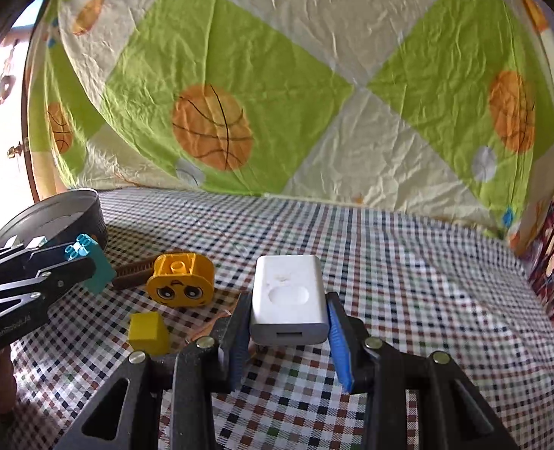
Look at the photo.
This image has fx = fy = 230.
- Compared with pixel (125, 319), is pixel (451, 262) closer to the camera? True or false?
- False.
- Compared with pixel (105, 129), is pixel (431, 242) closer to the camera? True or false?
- True.
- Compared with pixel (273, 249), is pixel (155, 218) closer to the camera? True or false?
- False.
